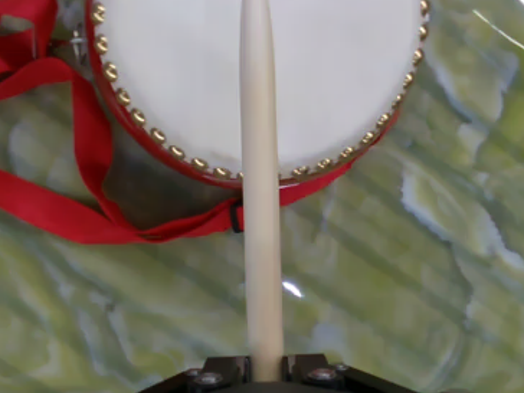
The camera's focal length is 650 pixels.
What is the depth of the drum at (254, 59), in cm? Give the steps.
Real span ~ 16.6 cm
Opposite edges: (89, 59), (422, 59)
Span in pixels = 422 - 89 = 333 px
Distance = focal length * real span / span in pixels = 650 * 16.6 / 333 = 32.4 cm
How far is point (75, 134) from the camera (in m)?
0.391
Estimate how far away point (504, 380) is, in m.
0.482
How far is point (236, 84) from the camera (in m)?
0.314
